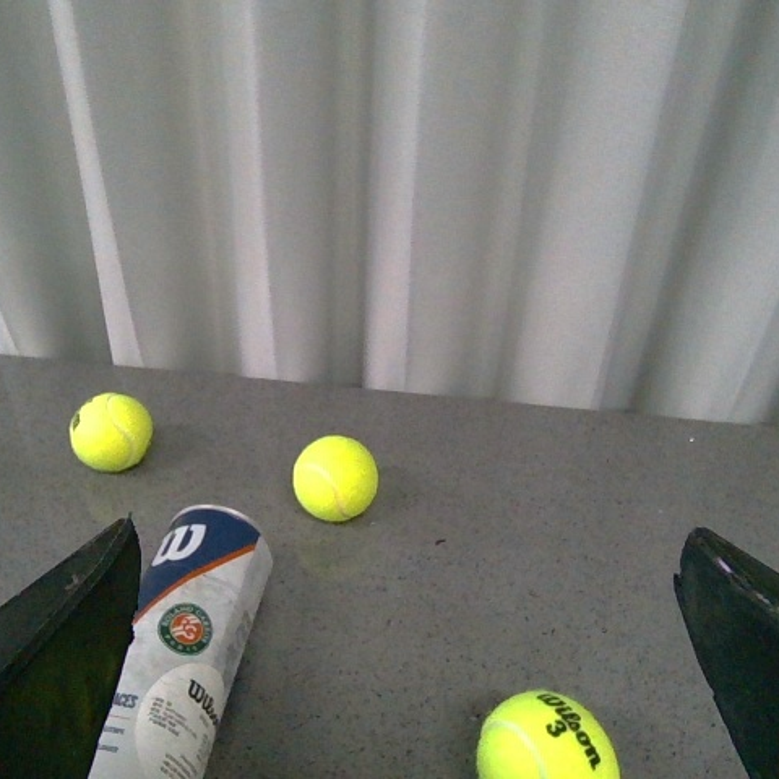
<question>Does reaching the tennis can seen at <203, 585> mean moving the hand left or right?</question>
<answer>left</answer>
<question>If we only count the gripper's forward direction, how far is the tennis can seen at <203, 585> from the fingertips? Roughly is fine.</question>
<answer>19 cm</answer>
